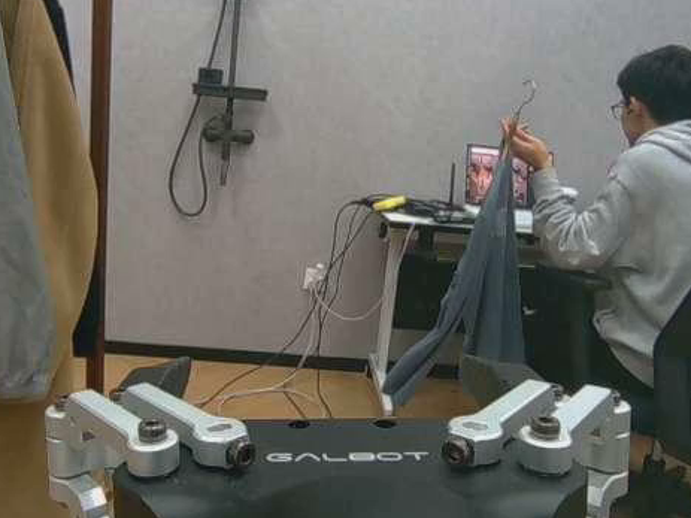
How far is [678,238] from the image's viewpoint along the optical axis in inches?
52.62

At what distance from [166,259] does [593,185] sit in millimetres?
1811

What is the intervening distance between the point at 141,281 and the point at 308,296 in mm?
710

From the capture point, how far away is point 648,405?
4.500 ft

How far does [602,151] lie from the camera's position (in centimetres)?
228.8

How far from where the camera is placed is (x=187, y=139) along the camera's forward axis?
6.648ft

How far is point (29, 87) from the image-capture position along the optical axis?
2.201ft

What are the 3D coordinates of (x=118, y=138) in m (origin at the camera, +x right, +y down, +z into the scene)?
(-0.911, -0.485, 1.983)

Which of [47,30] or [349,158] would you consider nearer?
[47,30]

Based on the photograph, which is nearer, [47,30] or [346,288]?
[47,30]

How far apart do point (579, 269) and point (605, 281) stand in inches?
2.51

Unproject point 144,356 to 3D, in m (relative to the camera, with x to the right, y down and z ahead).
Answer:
(-0.869, 0.419, 2.188)

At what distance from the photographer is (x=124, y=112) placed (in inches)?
77.28

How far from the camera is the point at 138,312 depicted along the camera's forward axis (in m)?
2.16

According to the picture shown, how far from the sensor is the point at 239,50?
1.98m

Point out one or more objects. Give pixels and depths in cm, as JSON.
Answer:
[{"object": "teal-green garment", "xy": [482, 293], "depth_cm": 139.9}]

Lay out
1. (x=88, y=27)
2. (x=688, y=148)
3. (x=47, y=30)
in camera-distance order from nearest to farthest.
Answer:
(x=47, y=30), (x=688, y=148), (x=88, y=27)

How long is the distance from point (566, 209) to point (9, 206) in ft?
4.25
